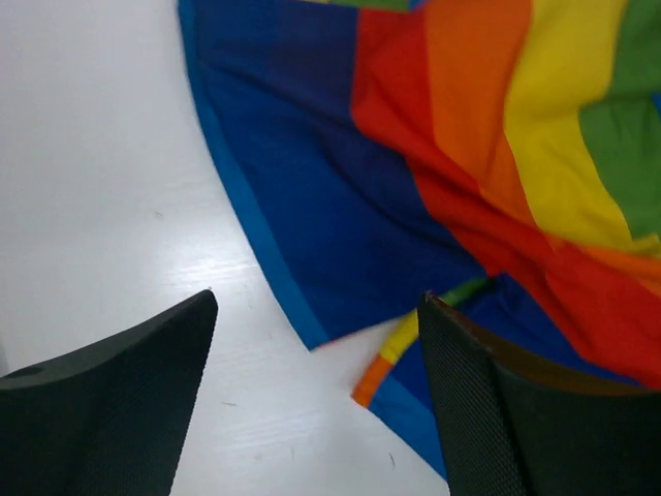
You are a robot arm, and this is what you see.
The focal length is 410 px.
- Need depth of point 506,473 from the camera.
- 7 cm
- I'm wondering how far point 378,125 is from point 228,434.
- 28 cm
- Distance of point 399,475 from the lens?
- 35 cm
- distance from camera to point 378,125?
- 30 cm
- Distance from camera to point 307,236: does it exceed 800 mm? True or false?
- False
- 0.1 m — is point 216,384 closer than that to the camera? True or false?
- False
